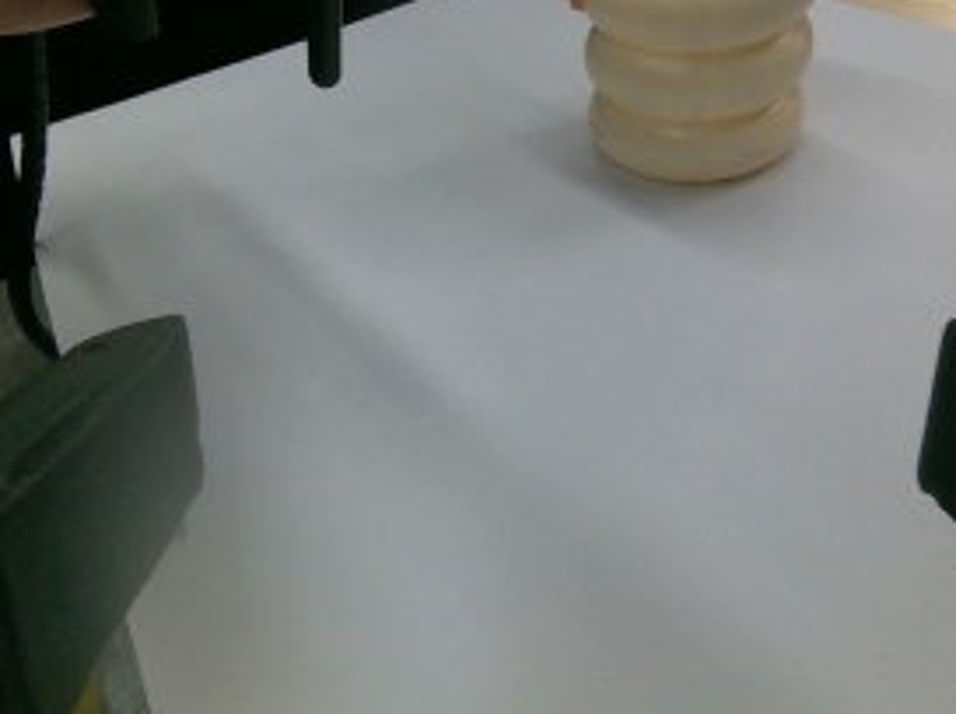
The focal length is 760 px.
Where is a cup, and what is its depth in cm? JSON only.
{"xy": [698, 43], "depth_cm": 30.8}
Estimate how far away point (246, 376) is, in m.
0.303
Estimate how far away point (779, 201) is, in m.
0.337
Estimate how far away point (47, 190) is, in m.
0.457
